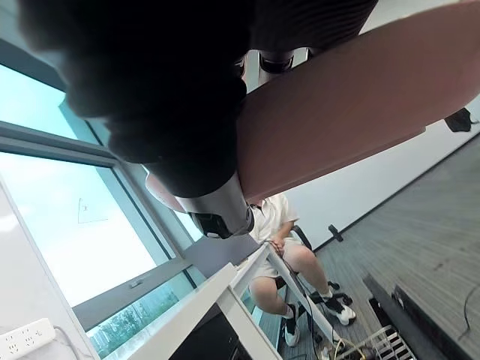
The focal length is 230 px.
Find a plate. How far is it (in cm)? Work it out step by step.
Location: (360, 104)
Edges: (340, 46), (385, 149)
Span in pixels = sqrt((385 - 340)^2 + (149 - 46)^2) = 112 px
Actual span: about 4.3 cm
Depth = focal length * actual span / span in pixels = 230 * 4.3 / 112 = 8.8 cm
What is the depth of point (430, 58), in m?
0.076
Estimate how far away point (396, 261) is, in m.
1.517
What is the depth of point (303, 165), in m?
0.093
